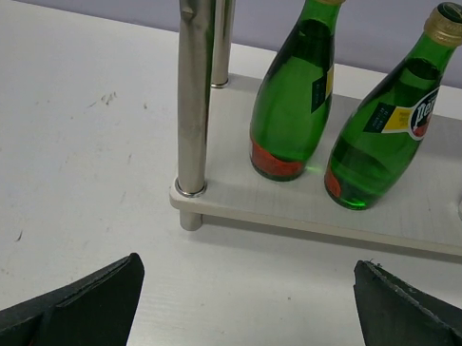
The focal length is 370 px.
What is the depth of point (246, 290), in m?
0.377
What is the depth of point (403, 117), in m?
0.279
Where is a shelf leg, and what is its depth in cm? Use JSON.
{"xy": [197, 28], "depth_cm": 21.4}
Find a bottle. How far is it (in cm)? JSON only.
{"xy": [378, 142], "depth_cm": 29.9}
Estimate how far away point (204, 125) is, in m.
0.282
